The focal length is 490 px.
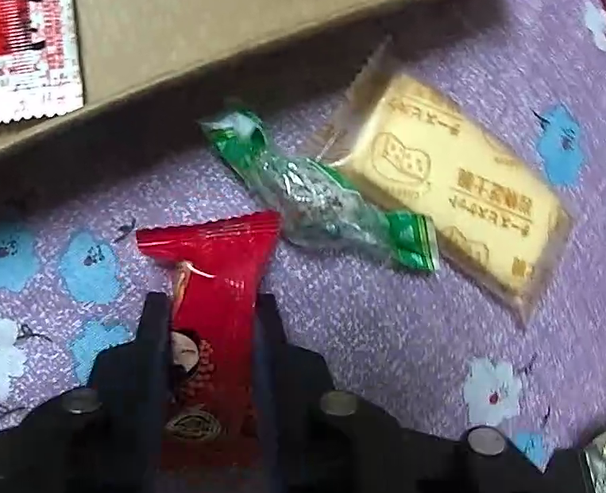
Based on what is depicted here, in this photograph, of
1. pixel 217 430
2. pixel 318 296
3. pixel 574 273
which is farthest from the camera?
pixel 574 273

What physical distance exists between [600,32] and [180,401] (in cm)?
20.3

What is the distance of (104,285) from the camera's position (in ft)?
0.395

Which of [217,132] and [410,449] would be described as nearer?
[410,449]

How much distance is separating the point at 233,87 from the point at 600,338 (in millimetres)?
158

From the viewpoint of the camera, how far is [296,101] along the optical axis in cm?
13.2

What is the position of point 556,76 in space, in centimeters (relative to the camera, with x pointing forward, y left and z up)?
(15.6, -9.6, 5.8)

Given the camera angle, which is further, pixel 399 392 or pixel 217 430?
pixel 399 392

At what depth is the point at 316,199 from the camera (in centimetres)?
11.5

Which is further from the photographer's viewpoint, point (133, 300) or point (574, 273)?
point (574, 273)

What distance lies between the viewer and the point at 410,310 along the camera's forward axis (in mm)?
140

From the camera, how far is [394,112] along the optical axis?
13.0cm

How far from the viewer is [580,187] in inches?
6.18

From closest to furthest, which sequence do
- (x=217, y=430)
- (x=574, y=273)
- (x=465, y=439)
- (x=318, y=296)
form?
(x=465, y=439), (x=217, y=430), (x=318, y=296), (x=574, y=273)

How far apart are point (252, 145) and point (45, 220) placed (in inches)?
2.31

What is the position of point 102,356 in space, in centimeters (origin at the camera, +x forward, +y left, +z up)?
(9.3, 4.0, -2.4)

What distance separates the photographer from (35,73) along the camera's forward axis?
10.5 cm

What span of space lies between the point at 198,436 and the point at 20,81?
0.100 metres

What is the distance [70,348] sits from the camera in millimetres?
119

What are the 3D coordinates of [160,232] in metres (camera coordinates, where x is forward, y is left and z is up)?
(0.116, 0.035, 0.003)

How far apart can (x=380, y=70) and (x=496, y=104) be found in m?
0.047

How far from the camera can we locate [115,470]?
6.7 cm

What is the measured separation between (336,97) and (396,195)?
0.033 m
